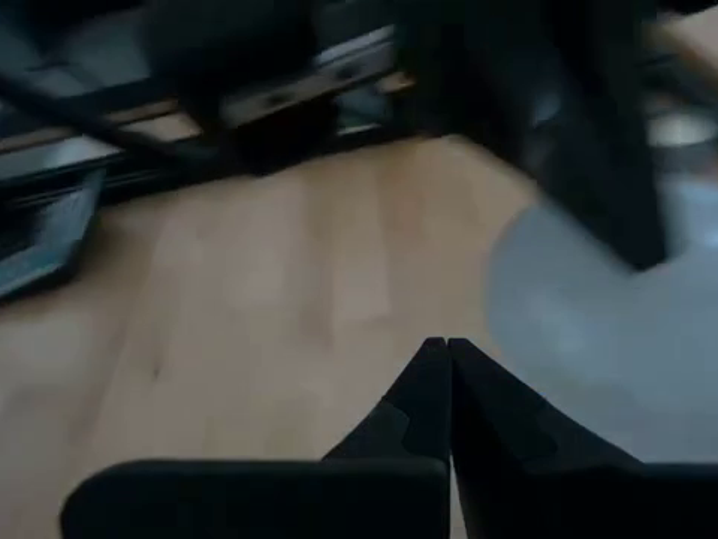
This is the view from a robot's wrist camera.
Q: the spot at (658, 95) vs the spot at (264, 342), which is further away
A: The spot at (658, 95)
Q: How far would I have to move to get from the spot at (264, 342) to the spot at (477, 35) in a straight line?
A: ~28.4 cm
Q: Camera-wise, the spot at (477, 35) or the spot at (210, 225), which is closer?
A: The spot at (477, 35)
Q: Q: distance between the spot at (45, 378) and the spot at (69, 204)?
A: ~20.0 cm
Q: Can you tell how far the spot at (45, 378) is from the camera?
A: ~38.9 cm
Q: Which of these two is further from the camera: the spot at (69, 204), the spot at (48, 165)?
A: The spot at (48, 165)
